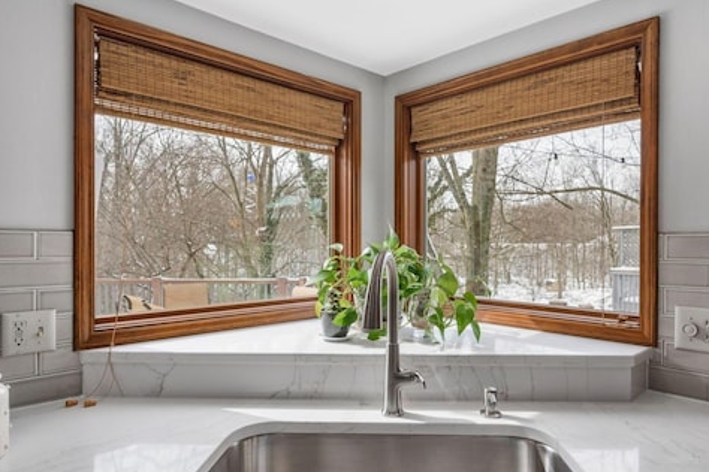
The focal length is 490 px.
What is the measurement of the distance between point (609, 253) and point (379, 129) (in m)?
1.11

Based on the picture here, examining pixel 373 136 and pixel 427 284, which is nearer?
pixel 427 284

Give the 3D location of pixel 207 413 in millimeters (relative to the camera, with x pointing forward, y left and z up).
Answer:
(1299, 380, -462)

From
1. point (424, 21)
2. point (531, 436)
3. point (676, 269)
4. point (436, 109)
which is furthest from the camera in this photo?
point (436, 109)

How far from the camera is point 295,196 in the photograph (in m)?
2.08

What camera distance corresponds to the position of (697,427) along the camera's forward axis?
3.62ft

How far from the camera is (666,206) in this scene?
1.37 metres

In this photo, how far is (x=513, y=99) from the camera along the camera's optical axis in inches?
69.3

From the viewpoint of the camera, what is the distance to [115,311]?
5.18 ft

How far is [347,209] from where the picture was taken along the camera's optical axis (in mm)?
2144

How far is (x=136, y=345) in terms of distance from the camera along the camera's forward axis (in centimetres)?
152

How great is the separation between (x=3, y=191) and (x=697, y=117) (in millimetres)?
1886

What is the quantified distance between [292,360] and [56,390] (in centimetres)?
64

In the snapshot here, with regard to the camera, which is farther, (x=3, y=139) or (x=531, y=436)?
(x=3, y=139)

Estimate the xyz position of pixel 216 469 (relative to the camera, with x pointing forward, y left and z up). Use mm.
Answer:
(1074, 296, -507)

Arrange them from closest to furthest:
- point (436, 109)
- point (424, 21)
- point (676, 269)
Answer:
point (676, 269) < point (424, 21) < point (436, 109)

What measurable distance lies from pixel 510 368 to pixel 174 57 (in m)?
1.45

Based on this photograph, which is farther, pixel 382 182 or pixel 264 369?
pixel 382 182

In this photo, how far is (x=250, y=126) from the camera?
1.87 meters

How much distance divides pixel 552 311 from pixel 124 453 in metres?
1.36

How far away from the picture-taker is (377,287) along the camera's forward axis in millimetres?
1214

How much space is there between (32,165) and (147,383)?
67 cm

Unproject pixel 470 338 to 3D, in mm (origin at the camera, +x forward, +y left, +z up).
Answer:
(1616, -392, -345)
